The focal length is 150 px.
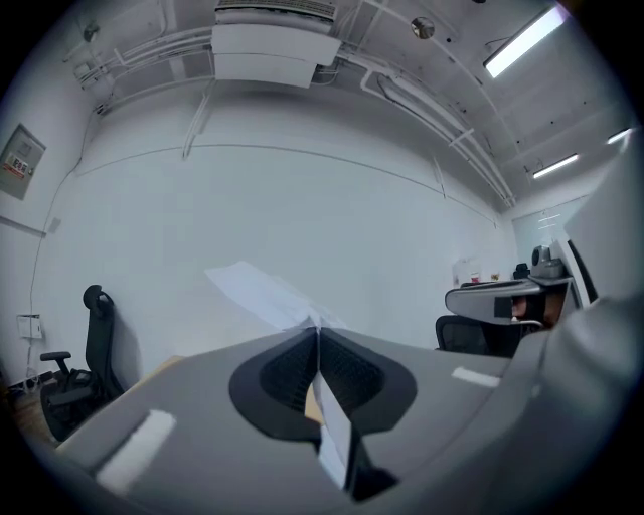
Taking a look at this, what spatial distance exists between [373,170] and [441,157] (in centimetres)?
182.7

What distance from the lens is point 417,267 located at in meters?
1.18

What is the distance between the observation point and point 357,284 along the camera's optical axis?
0.98m

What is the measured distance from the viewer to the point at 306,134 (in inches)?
42.07

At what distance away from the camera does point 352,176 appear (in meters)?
1.12

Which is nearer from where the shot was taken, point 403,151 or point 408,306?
point 408,306

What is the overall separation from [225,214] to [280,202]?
0.34 m

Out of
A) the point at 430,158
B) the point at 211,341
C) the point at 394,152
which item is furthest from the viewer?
the point at 430,158

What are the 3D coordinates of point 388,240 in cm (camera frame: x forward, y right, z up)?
(111.7, 54.2, 10.7)

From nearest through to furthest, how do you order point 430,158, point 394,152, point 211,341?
point 211,341 < point 394,152 < point 430,158

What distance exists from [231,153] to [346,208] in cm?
91.1

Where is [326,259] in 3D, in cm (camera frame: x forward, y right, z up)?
(94.0, 4.5, -2.7)

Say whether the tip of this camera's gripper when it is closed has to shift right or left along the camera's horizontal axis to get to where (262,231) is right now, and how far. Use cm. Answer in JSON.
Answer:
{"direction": "left", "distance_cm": 34.1}

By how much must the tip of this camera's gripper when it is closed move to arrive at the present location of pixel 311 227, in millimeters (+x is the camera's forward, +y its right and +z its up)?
(833, -58, 223)

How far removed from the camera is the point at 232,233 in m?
0.80

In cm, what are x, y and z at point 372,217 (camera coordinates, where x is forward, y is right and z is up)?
(110.6, 40.9, 28.3)

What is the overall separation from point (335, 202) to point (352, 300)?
67.5 cm

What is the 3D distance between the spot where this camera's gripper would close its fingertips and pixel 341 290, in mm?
854

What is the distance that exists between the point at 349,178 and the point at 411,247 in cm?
77.5

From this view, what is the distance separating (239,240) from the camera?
802mm

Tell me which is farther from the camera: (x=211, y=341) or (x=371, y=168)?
(x=371, y=168)

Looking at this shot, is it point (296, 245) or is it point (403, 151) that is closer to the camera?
point (296, 245)

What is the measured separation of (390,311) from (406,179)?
1285 millimetres

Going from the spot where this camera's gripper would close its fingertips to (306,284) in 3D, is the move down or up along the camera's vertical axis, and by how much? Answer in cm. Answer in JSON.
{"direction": "down", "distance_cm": 12.0}

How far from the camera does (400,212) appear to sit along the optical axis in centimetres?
121.8

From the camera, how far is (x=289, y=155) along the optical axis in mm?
984

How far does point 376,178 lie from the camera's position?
120.2 cm
